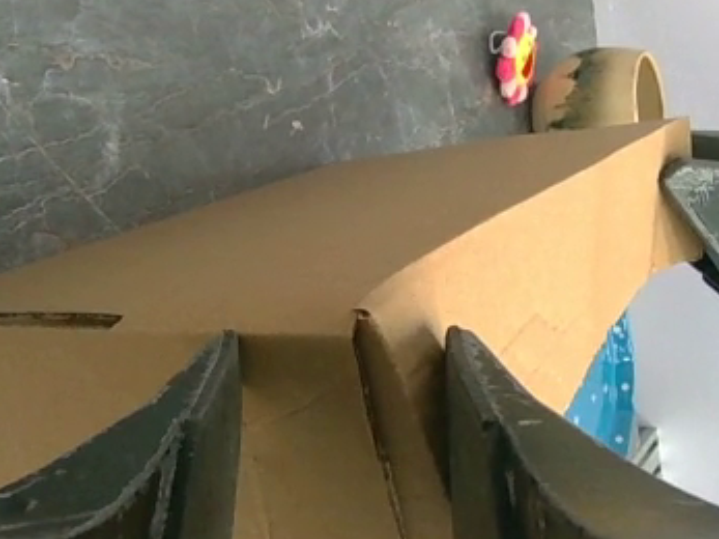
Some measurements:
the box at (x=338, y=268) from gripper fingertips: 2.2 cm.
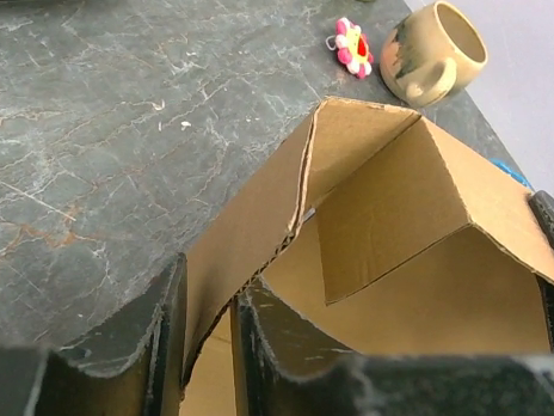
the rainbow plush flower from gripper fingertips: 43.2 cm.
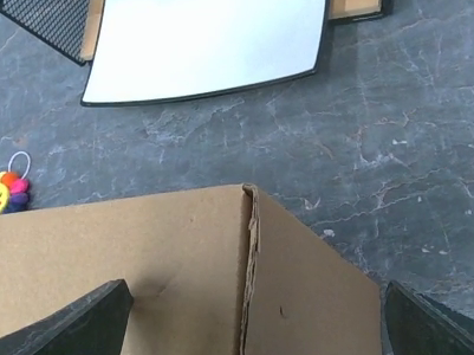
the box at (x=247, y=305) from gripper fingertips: 1.6 cm.
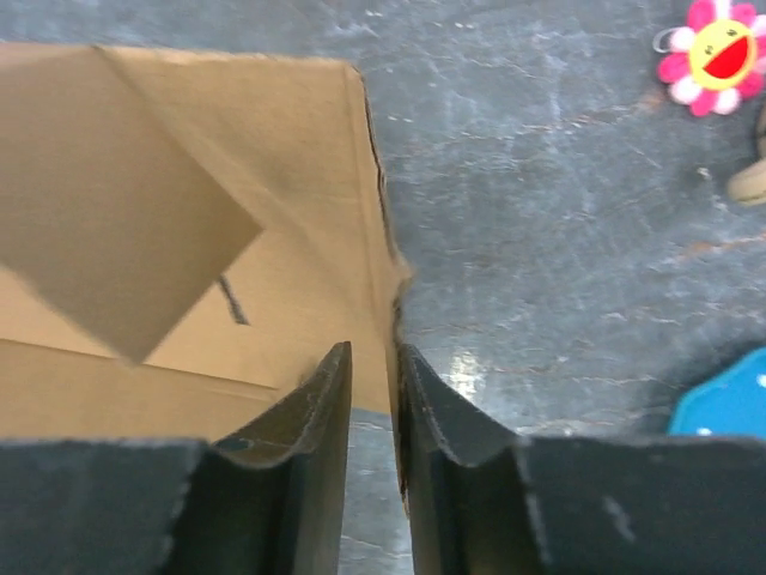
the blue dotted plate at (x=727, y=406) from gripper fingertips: 23.6 cm.
